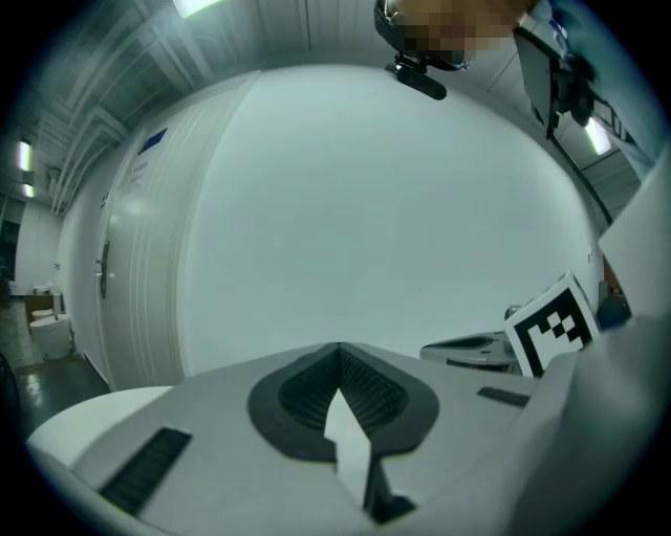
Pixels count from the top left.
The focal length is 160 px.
(1) I'd like the distance from the camera to the spot at [363, 120].
Options: 79.1 centimeters | 42.3 centimeters
Solution: 42.3 centimeters
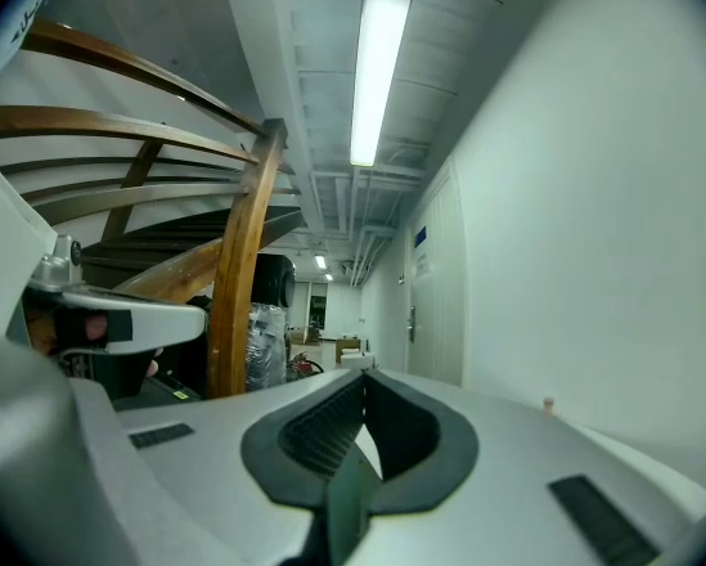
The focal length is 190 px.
(2) I'd like the distance from the camera to the spot at [378, 251].
Options: 77.1 centimeters | 150.1 centimeters | 292.2 centimeters
Solution: 292.2 centimeters
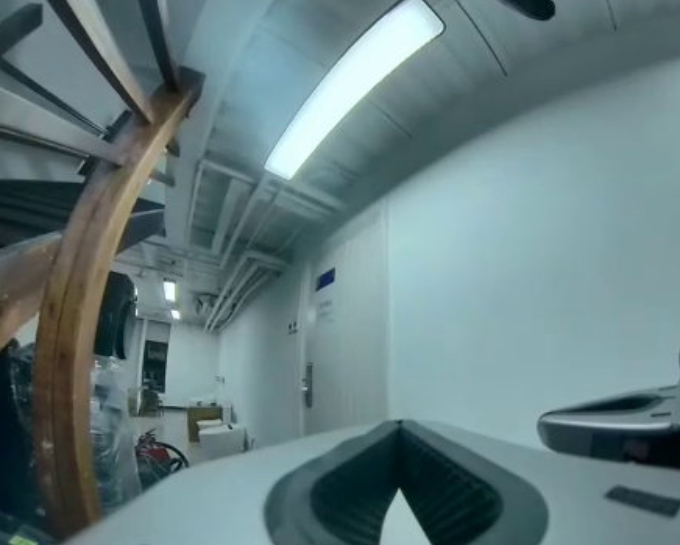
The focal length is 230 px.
(3) I'd like the distance from the camera to the spot at [362, 352].
Options: 207.7 centimeters | 115.2 centimeters
Solution: 115.2 centimeters
